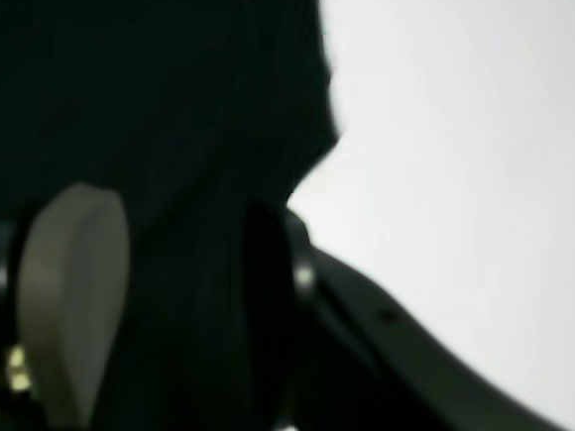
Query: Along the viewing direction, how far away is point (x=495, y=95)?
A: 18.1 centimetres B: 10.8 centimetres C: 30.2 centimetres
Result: C
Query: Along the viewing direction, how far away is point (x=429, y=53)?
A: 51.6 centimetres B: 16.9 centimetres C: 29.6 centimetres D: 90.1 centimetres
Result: C
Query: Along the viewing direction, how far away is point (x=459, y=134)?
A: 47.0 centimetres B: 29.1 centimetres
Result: B
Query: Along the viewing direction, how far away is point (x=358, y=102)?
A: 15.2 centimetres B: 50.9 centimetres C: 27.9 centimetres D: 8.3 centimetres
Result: C
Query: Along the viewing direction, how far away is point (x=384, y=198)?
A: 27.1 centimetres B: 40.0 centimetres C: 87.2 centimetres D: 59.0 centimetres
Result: A
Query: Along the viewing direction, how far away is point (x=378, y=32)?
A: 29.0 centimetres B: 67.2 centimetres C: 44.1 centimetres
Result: A
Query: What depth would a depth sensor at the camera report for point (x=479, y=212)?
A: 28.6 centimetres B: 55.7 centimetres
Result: A
